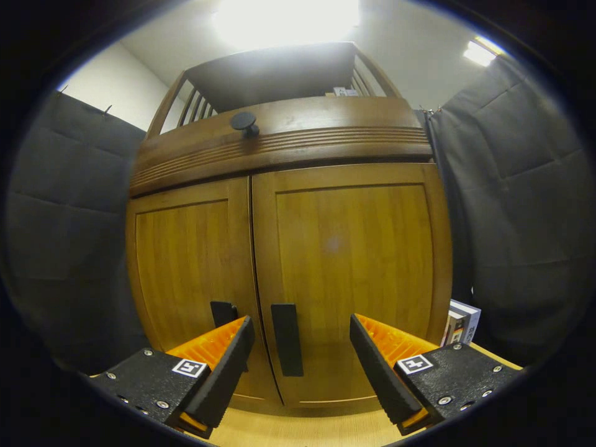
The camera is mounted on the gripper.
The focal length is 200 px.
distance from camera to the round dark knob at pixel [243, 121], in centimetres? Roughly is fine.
25 cm
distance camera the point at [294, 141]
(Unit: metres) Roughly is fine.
0.27 m
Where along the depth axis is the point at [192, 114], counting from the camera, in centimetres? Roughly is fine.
51 cm
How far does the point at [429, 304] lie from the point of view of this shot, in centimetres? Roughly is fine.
22 cm
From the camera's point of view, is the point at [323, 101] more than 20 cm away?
Yes
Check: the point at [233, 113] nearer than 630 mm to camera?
Yes
